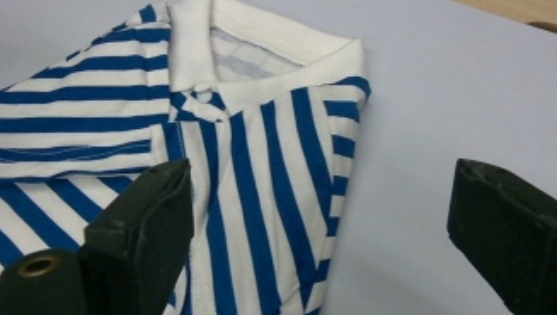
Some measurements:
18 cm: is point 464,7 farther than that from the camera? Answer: yes
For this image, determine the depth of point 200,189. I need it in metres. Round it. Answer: 0.18 m
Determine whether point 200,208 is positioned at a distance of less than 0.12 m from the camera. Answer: no
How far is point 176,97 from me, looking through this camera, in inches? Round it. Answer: 9 in
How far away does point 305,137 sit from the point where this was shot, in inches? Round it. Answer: 7 in
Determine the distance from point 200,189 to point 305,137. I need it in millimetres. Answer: 58 mm
